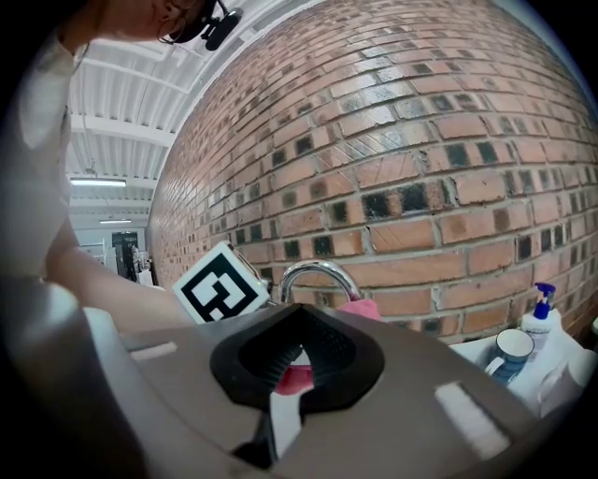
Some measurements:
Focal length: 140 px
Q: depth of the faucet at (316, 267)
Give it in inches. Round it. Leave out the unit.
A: 8
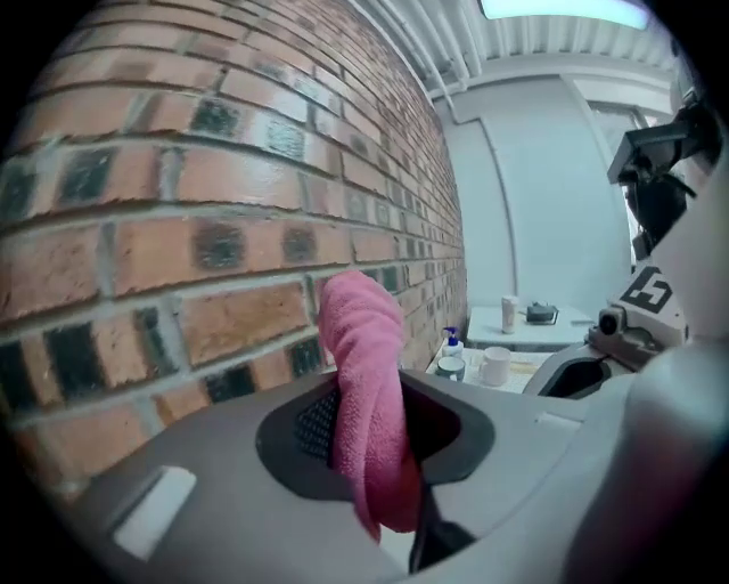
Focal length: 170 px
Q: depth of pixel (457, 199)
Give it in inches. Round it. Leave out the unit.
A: 44
